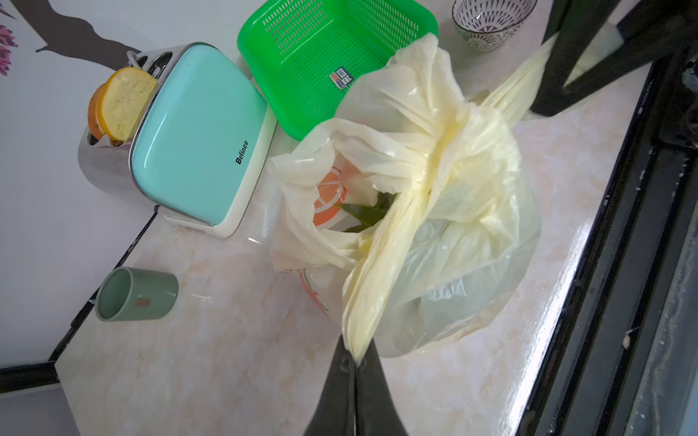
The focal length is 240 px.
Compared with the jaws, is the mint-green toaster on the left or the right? Hmm, left.
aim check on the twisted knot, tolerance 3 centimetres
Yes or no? No
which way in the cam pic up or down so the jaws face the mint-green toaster Go up.
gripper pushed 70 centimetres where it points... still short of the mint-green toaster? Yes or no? No
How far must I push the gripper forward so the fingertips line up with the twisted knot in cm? 3.8 centimetres.
